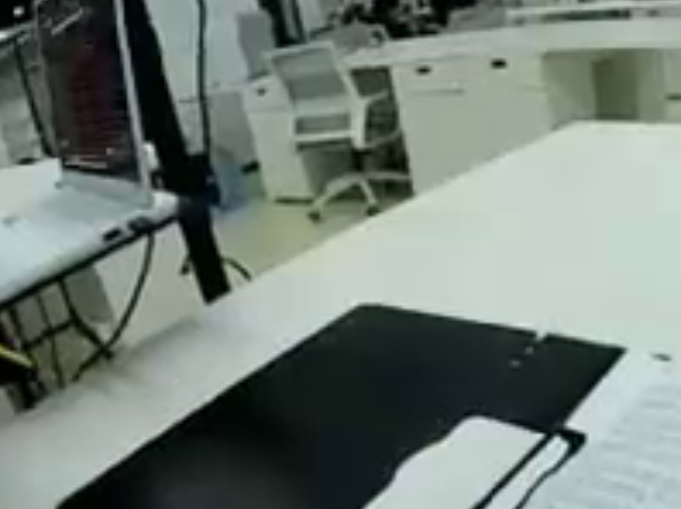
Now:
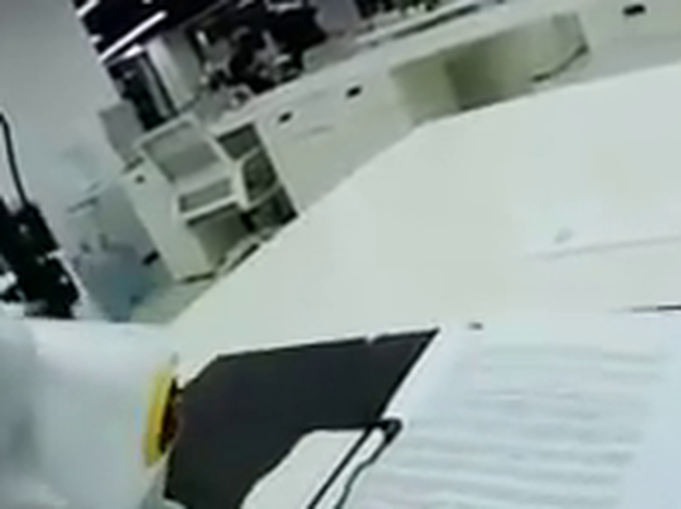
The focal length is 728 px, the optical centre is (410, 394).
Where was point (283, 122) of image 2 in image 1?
[420, 74]
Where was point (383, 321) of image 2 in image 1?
[554, 322]
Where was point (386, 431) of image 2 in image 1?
[569, 442]
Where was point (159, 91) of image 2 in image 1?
[292, 8]
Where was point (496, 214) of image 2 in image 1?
[673, 242]
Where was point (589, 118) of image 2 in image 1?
out of view
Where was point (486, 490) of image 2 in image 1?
out of view
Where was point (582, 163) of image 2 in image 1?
out of view
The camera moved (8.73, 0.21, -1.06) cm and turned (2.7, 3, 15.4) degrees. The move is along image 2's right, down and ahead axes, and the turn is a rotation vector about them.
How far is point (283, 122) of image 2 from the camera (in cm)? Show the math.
In image 1: (420, 74)
Lens distortion: too large to triangulate
Depth by eye ≈ 287.6 cm
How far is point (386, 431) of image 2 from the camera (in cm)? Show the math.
In image 1: (569, 442)
Lens distortion: small
Corrected for the turn = (569, 442) rotated by (-2.7, -3, -15.4) degrees = (542, 437)
Disparity in x = 542 - 386 = 156 px
Pixels from centre = 542 - 410 = 132 px
Depth = (focal length · move right - pixels from centre · move ahead) / disparity = (728 · 8.73 - 132 · (-1.06)) / 156 = (6355.44 - (-139.92)) / 156 = 6495.36 / 156 = 41.6 cm
